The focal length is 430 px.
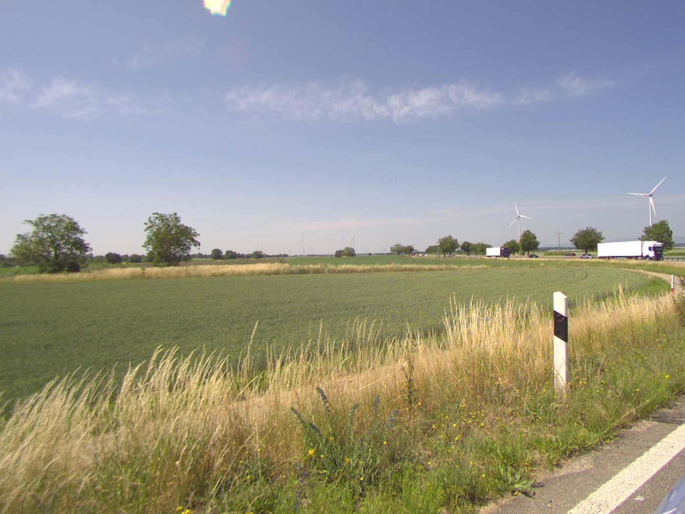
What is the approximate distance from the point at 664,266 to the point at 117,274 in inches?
2951

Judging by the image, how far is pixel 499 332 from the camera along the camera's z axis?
61.9 feet

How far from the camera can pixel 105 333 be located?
19.1m

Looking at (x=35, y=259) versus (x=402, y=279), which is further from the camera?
(x=35, y=259)

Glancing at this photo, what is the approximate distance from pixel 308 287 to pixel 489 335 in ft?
70.5

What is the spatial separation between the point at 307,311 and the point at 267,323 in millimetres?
3575

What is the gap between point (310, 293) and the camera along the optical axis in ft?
107

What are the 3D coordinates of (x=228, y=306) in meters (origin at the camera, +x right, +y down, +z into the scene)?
(-6.96, 2.90, 26.76)

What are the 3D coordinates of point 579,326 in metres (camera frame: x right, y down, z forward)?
(3.84, 1.07, 6.76)

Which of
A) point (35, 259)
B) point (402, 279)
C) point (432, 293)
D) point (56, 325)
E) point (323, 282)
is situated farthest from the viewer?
point (35, 259)

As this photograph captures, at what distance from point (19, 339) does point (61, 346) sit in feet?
10.3

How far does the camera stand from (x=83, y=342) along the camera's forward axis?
1708cm

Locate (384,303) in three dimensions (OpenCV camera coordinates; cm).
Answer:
(265, 274, 2622)

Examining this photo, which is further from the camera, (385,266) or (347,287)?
(385,266)

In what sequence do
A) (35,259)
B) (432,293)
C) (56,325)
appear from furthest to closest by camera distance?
(35,259), (432,293), (56,325)

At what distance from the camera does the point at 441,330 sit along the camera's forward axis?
59.8ft

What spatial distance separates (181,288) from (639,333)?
3587cm

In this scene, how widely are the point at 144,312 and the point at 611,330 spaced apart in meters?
23.9

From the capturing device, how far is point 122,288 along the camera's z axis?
39.3 m

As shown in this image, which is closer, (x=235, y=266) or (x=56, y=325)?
(x=56, y=325)

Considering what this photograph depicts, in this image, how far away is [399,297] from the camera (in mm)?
28827

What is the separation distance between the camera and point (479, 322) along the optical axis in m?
20.4

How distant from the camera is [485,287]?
1365 inches
